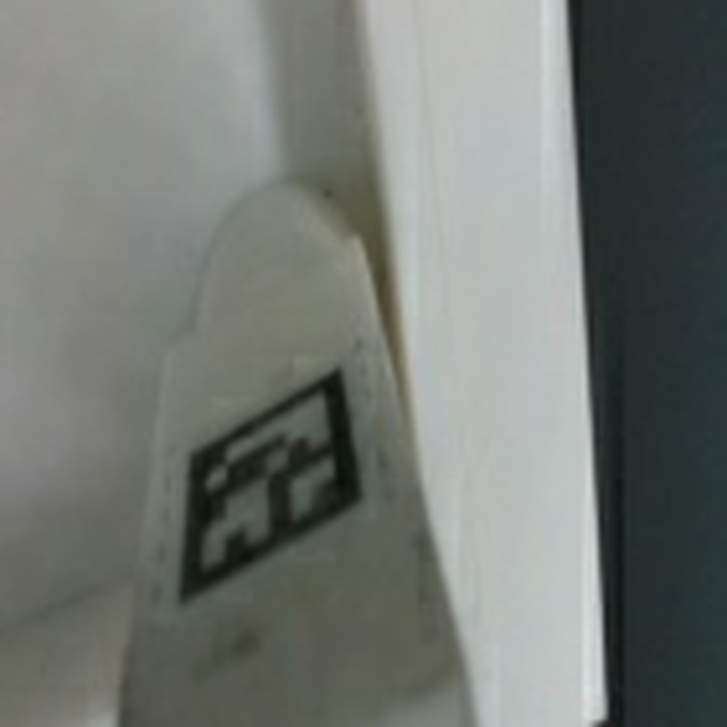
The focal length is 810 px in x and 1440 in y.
The distance of the tagged leg near [275, 636] from the spot at [116, 358] is about 8.5 cm.
The z-distance from the camera to the spot at [337, 43] is 14.4 cm.
The real-world distance between the spot at [533, 110] and the spot at [100, 482] is approximately 8.9 cm.
The tagged leg near [275, 636] has a depth from the camera of 7.6 cm.
Of the spot at [533, 110] and the spot at [100, 482], the camera is closer to the spot at [533, 110].
